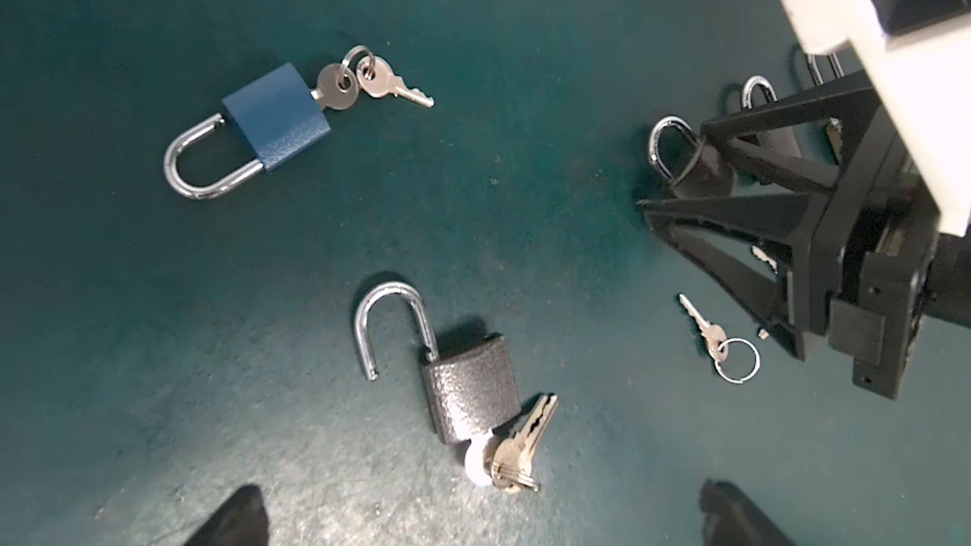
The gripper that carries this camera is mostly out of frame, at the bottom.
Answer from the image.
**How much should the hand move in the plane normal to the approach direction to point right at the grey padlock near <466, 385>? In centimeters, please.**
Move 0.4cm to the left and 5.4cm down.

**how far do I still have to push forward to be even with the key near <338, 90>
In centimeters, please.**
12.3cm along the approach axis.

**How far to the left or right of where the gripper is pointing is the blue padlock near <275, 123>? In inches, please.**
That's 2.5in to the left.

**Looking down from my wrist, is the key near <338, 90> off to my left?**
yes

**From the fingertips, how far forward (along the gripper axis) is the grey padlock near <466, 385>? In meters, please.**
The grey padlock near <466, 385>: 0.089m.

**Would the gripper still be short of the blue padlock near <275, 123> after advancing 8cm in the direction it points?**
yes

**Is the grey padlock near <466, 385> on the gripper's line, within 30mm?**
no

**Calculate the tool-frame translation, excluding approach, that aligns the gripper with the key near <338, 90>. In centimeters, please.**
The gripper should go 4.6cm to the left and 3.6cm up.

